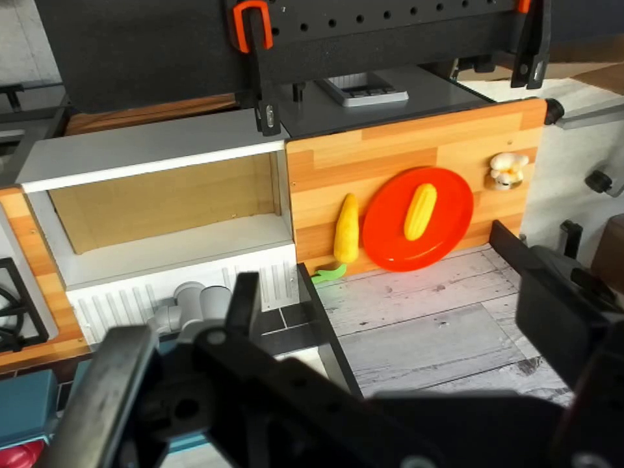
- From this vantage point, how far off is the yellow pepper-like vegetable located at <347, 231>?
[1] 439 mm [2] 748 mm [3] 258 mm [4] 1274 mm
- 2
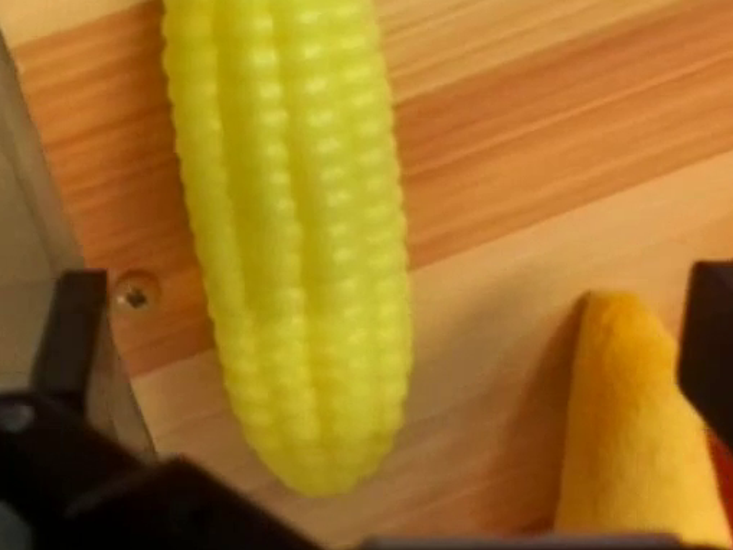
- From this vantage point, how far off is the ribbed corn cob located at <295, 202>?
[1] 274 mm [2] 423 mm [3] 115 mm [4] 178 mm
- 4
